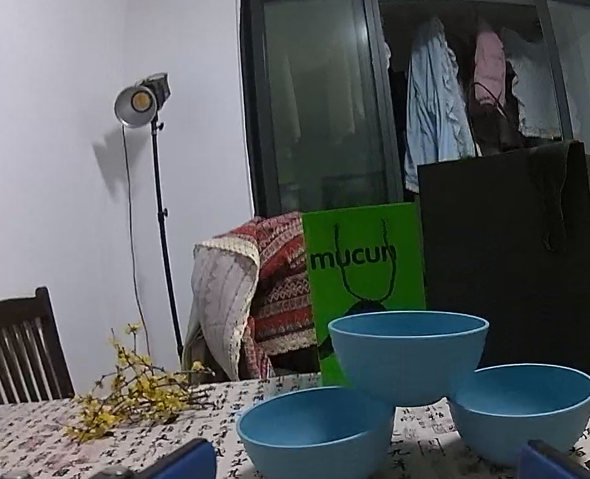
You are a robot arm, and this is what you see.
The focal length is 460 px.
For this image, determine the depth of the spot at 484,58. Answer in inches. 103.8 inches
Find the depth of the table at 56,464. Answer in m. 0.528 metres
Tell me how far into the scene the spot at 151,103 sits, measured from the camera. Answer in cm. 187.1 centimetres
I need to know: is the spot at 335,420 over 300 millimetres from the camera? Yes
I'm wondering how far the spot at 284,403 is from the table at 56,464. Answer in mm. 353 millimetres
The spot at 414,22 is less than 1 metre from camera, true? No
